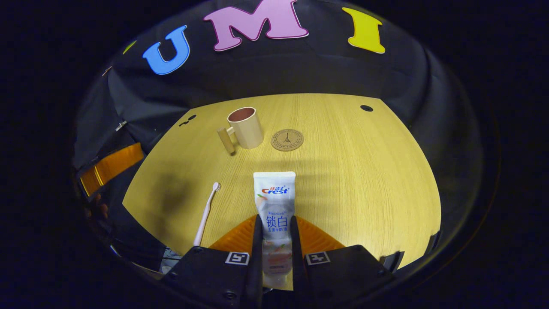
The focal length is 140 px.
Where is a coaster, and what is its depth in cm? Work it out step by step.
Pixel: (287, 140)
Opposite edges: (271, 140), (303, 140)
Apparent size = 303 - 271 = 32 px
Actual size ~ 9.3 cm
Distance = focal length * actual size / apparent size = 140 * 9.3 / 32 = 40.7 cm
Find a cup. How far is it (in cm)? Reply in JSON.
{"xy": [245, 127], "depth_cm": 33.4}
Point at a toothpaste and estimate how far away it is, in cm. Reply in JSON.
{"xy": [274, 206], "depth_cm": 13.2}
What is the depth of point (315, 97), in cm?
56.2
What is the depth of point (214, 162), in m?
0.380
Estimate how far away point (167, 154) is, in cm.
47.1
